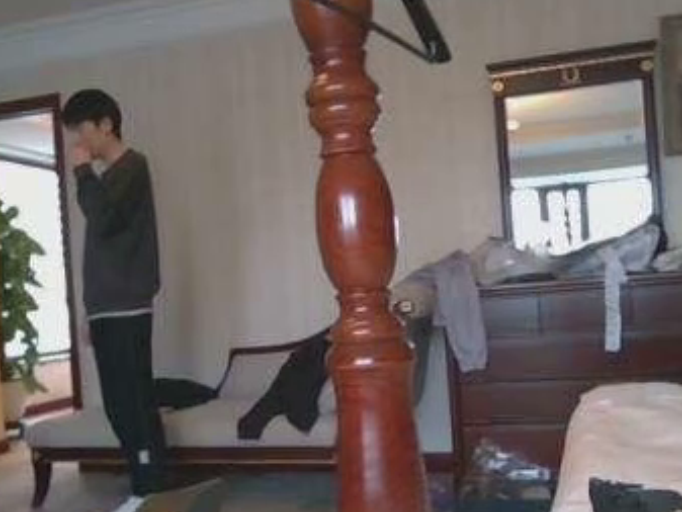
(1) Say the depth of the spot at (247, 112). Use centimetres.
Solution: 419.2 centimetres
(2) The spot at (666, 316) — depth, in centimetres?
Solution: 307.2 centimetres
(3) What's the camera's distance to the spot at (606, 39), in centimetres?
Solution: 364.5 centimetres
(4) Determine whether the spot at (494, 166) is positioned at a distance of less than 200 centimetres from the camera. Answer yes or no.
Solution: No
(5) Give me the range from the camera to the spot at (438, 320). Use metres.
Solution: 3.310 metres
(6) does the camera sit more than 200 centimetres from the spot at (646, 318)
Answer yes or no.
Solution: Yes
